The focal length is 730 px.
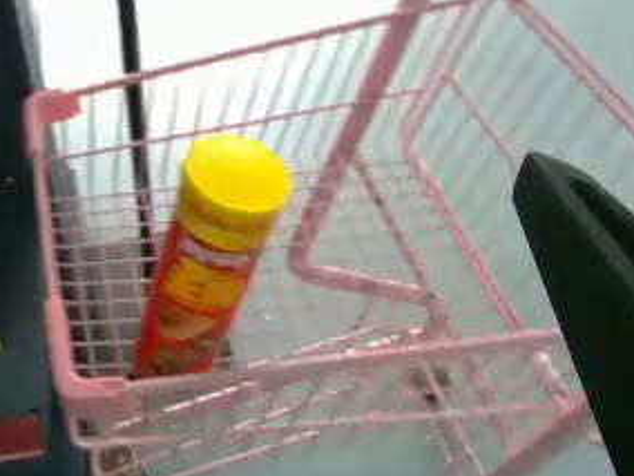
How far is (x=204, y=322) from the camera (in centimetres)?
51.6

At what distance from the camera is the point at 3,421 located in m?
0.634

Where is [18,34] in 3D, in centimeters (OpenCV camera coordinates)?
(-27.9, -19.1, 65.0)

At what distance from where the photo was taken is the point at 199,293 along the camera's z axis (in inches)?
19.40

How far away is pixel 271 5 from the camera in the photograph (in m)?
2.124

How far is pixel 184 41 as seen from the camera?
197.0 cm

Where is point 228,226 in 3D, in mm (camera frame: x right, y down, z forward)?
(-55, -6, 445)

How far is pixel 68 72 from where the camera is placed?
174.8 centimetres

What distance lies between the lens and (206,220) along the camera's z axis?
44.5cm

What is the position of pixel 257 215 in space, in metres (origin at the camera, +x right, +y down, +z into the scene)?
(-0.037, -0.013, 0.442)

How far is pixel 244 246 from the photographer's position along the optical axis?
463 millimetres

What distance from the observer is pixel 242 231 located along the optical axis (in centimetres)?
45.0
